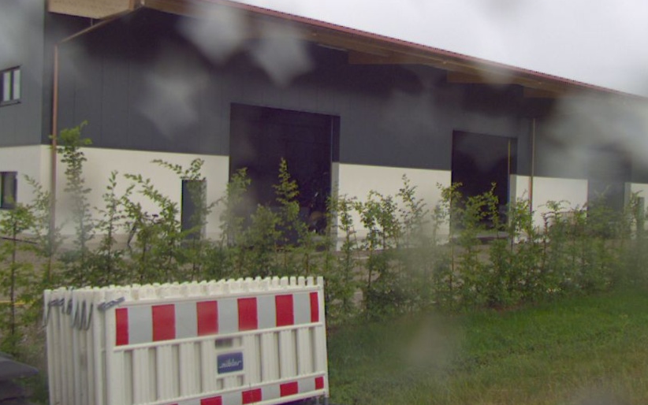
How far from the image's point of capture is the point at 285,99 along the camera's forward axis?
102 feet

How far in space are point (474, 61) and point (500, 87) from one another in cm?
1083

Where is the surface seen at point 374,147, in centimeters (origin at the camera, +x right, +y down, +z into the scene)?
(215, -234, 3491)

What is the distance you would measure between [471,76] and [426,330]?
28999 millimetres

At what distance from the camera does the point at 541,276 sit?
13263 millimetres

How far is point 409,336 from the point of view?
9818 mm

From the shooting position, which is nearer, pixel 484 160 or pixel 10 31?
pixel 10 31

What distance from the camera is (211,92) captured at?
2847 centimetres

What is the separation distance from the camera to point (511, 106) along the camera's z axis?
42581 mm

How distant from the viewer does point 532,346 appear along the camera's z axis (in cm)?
1025

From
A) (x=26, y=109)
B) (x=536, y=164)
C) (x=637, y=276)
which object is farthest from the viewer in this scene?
(x=536, y=164)

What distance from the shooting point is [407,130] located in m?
36.5

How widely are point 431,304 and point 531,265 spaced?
2840 mm

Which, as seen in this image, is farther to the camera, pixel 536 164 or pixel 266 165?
pixel 266 165

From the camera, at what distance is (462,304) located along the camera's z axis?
11621 mm

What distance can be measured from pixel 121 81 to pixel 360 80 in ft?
38.9

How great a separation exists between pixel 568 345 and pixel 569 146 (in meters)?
38.9

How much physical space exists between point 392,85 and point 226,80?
9560 mm

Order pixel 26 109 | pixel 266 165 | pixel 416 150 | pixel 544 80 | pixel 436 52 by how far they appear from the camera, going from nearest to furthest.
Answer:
pixel 26 109 < pixel 436 52 < pixel 416 150 < pixel 544 80 < pixel 266 165

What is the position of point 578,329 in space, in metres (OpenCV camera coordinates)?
(3.54, 1.72, 11.30)

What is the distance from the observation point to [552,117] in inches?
1794

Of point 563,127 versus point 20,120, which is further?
point 563,127

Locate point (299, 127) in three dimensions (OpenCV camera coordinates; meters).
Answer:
(-2.01, -5.71, 61.75)
